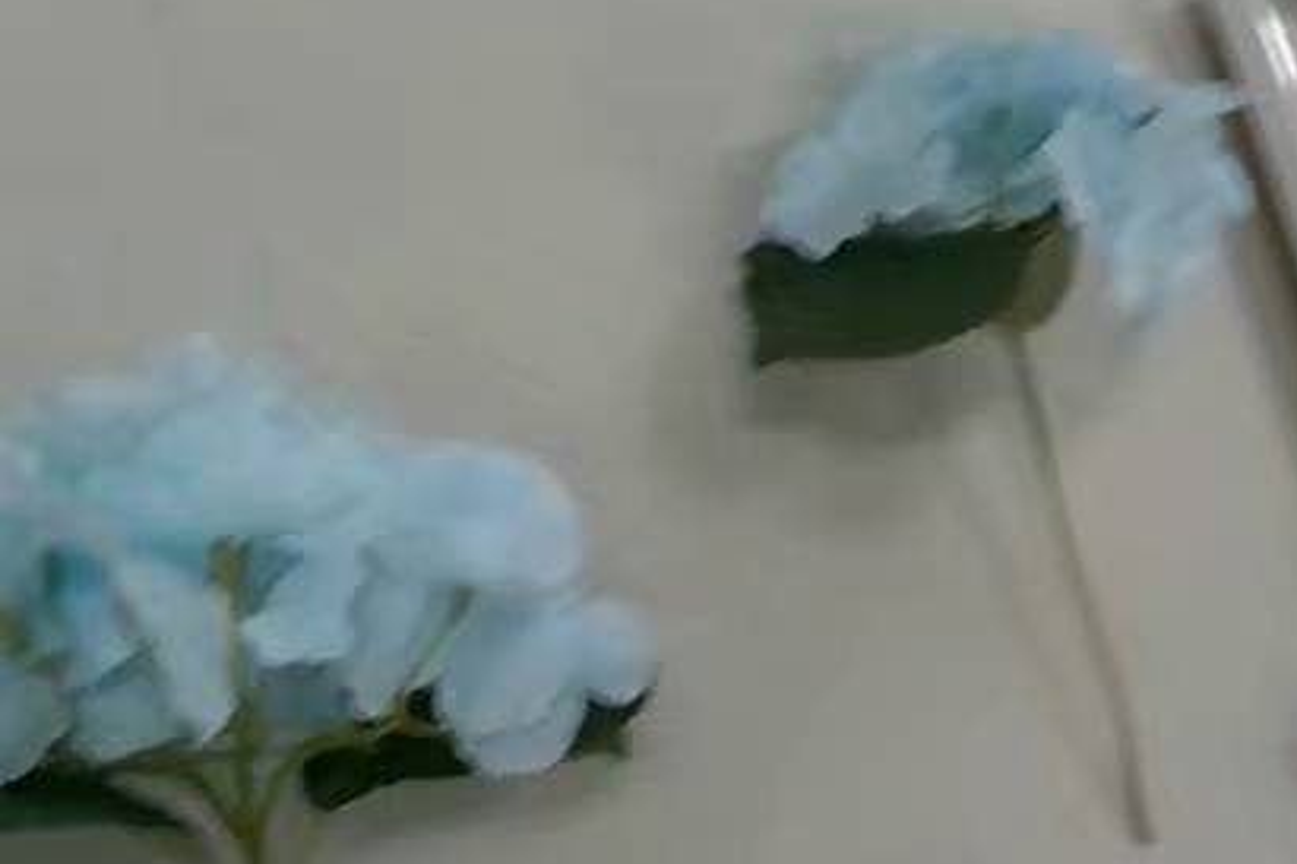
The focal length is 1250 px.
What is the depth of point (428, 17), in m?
0.364
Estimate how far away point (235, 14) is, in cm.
33.0
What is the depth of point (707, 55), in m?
0.421
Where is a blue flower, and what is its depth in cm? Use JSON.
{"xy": [1153, 185], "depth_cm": 38.4}
